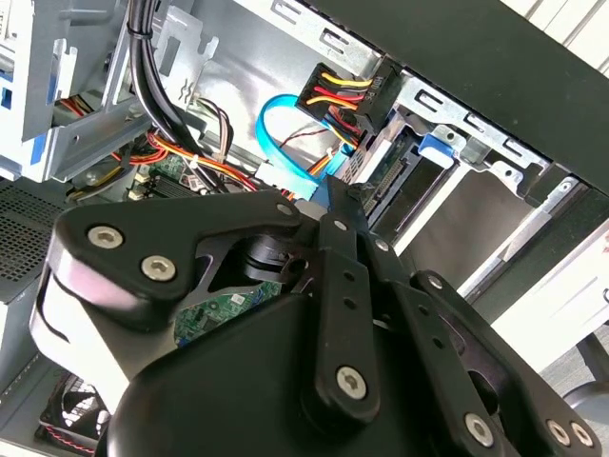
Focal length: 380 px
sensor-to-disk at (x=395, y=175) distance: 19.4 centimeters
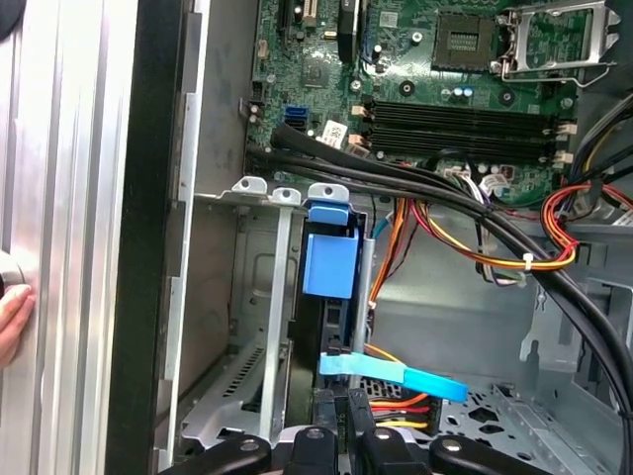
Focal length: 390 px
sensor-to-pixel (x=114, y=421) distance: 16.2 centimeters
